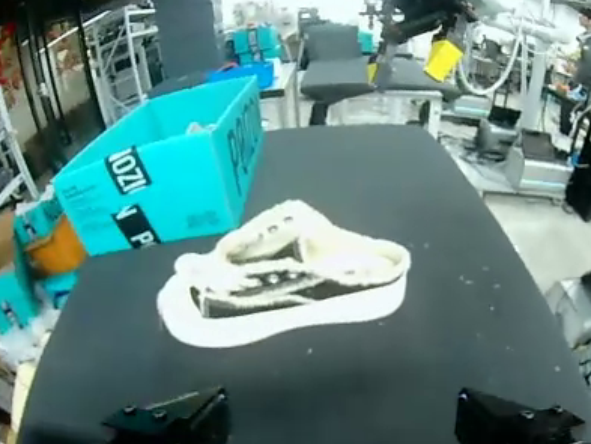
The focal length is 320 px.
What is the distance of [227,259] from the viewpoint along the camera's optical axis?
0.292m

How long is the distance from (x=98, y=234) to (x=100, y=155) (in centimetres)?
17.3

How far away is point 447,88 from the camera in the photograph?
4.005 ft

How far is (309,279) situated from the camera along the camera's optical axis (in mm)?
262

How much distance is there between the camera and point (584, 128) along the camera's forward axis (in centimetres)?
141.1

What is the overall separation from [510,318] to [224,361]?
0.311 meters

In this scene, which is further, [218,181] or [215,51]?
[215,51]

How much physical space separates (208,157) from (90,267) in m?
0.283

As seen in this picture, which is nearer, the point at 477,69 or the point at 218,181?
the point at 218,181

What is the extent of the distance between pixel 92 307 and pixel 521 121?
2514 millimetres

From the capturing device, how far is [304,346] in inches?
11.55

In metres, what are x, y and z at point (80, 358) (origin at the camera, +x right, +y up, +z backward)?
(-0.285, -0.153, -0.312)

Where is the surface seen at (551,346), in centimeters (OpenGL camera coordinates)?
(27.1, -12.1, -23.8)

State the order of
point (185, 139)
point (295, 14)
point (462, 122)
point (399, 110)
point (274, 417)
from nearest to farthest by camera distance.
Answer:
1. point (274, 417)
2. point (185, 139)
3. point (399, 110)
4. point (462, 122)
5. point (295, 14)

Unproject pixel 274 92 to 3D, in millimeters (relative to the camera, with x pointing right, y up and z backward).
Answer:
(-110, 599, -1384)

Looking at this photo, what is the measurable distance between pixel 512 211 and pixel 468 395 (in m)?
1.979

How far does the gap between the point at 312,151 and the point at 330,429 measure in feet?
1.782

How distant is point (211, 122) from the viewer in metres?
0.735

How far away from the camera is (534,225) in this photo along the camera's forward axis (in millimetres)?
1497

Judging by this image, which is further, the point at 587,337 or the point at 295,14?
the point at 295,14

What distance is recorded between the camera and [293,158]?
25.17 inches

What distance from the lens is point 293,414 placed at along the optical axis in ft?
0.781

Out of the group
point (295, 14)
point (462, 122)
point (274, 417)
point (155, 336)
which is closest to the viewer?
point (274, 417)
